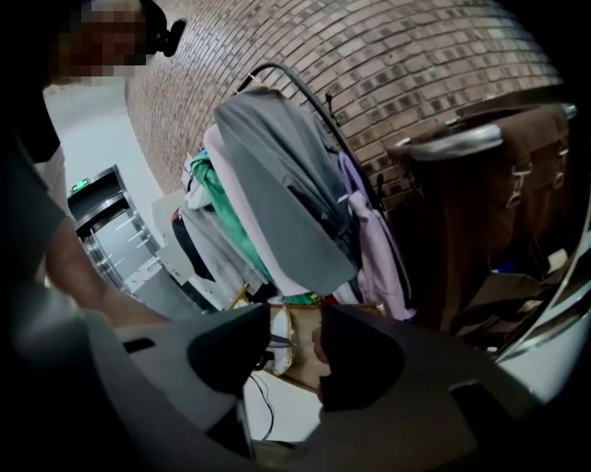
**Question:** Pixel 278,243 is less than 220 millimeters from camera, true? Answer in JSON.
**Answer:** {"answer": false}

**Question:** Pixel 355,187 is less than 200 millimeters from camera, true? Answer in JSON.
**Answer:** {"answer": false}

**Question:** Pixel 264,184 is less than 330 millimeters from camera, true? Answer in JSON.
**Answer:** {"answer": true}

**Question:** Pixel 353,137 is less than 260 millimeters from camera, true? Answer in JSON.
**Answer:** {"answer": false}

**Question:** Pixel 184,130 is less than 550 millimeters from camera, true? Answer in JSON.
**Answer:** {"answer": false}

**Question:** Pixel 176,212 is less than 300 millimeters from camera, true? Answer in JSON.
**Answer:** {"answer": false}

